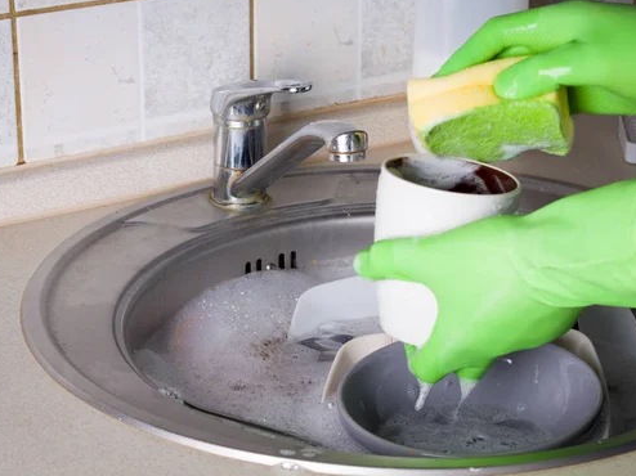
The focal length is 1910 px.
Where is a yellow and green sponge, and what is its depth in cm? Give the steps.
Location: (486, 116)
Opposite edges: (408, 106), (572, 128)
Span in the image = sqrt((572 - 408)**2 + (128 - 106)**2) = 165 px
Real span ~ 9.8 cm
Depth = focal length * real span / span in the image = 1910 * 9.8 / 165 = 113.4 cm
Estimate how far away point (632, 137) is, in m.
1.51
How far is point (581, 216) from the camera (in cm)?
104.9
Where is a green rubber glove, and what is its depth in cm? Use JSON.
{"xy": [525, 275], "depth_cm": 106.6}
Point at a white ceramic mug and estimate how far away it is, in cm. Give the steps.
Location: (428, 215)
Opposite edges: (386, 332), (458, 158)
Span in the image = sqrt((458 - 386)**2 + (332 - 158)**2) = 188 px
Real span ~ 11.2 cm
Depth = focal length * real span / span in the image = 1910 * 11.2 / 188 = 113.8 cm
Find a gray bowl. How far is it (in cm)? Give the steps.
Location: (487, 412)
Opposite edges: (340, 412), (600, 399)
Span in the image = sqrt((600 - 340)**2 + (412 - 399)**2) = 260 px
Real span ~ 16.6 cm
Depth = focal length * real span / span in the image = 1910 * 16.6 / 260 = 121.9 cm
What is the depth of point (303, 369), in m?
1.30
